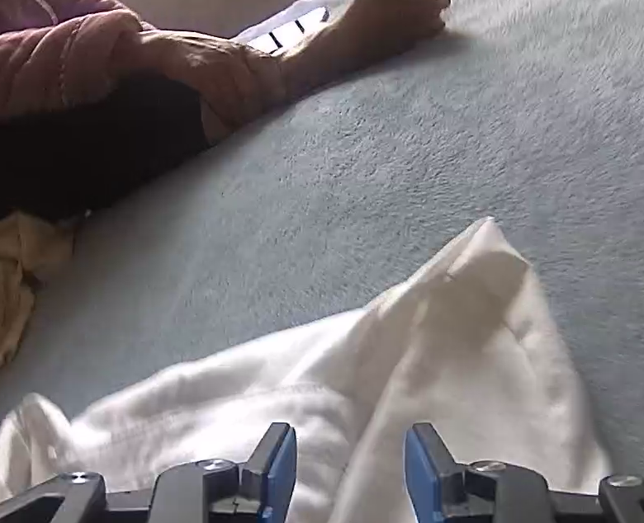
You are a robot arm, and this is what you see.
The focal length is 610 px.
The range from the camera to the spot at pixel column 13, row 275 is 546 mm.
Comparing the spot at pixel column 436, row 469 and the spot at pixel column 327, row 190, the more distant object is the spot at pixel column 327, row 190.
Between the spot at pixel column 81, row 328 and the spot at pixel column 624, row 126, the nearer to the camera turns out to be the spot at pixel column 624, row 126.
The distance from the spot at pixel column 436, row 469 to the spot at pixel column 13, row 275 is 550 mm.
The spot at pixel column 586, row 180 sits 229 mm from the camera.
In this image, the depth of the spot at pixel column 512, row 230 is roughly 233 mm.
